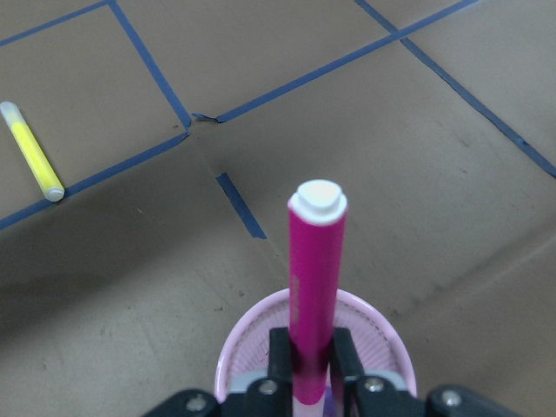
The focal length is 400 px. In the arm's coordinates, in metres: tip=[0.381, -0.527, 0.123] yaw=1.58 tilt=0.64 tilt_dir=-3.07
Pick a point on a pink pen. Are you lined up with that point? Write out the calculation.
Pink pen: pixel (314, 287)
Where the gripper would land if it went straight down: (310, 356)
Gap right in the image: about 0.001 m
Gap up in the image: about 0.009 m
Image right, in the arm's axes = (cos(yaw), sin(yaw)) = (cos(1.58), sin(1.58)) = (-0.009, 1.000)
Image up, in the arm's axes = (-sin(yaw), cos(yaw)) = (-1.000, -0.009)
Move = gap right * image right + gap up * image up = 0.001 * (-0.009, 1.000) + 0.009 * (-1.000, -0.009) = (-0.009, 0.001) m
Goal = tip + move = (0.381, -0.527) + (-0.009, 0.001) = (0.372, -0.526) m
Distance to move = sqrt((-0.009)^2 + 0.001^2) = 0.009 m
Lined up (within 0.02 m)? 0.009 < 0.02, so yes
